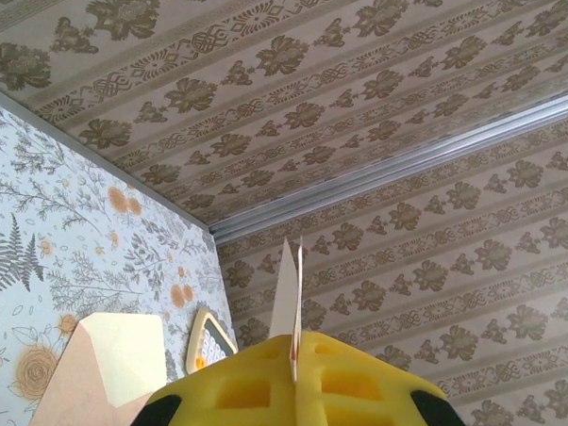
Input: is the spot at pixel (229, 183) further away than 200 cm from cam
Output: No.
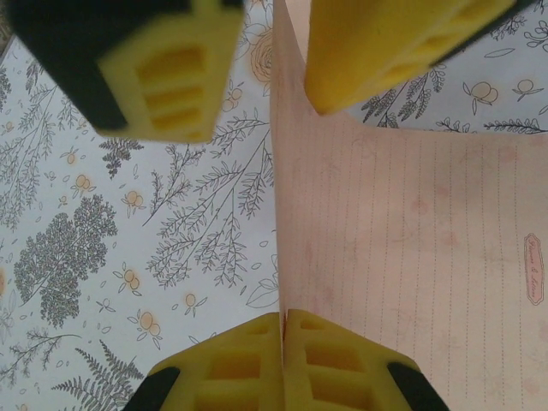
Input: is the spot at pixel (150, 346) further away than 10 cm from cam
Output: Yes.
